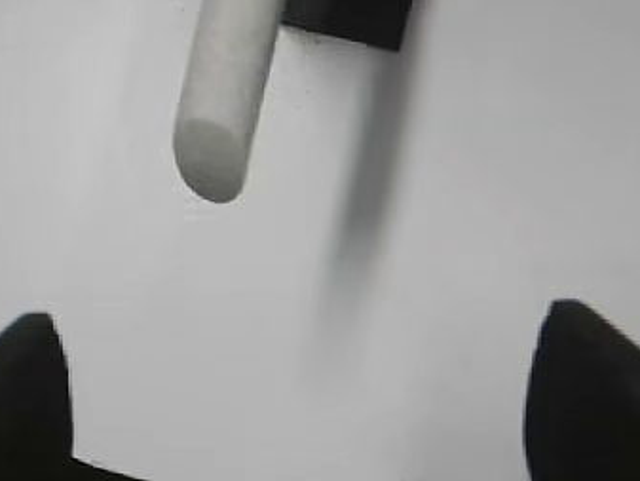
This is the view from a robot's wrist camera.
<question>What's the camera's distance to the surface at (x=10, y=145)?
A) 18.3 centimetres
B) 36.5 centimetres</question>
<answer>B</answer>
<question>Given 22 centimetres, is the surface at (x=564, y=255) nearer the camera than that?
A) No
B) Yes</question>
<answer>A</answer>
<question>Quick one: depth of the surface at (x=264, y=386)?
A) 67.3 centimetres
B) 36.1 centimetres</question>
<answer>B</answer>
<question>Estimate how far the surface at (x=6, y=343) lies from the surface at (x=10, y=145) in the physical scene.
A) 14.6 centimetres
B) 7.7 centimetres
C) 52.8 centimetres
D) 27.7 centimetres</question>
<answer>D</answer>
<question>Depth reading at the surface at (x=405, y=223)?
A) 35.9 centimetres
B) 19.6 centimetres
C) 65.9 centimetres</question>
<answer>A</answer>
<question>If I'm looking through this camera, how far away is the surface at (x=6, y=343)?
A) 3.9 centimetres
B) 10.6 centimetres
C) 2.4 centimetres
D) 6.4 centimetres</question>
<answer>B</answer>
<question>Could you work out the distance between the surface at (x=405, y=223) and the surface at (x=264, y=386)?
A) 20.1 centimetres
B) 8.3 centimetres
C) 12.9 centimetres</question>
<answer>B</answer>
